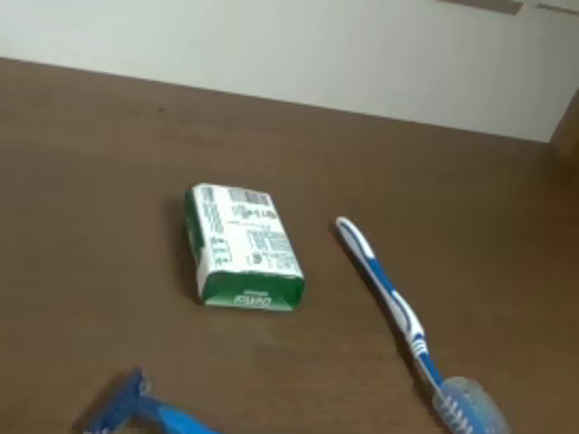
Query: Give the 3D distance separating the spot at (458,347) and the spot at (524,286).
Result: 4 in.
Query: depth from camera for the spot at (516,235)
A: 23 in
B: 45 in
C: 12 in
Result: A
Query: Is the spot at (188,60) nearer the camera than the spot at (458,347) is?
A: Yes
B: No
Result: B
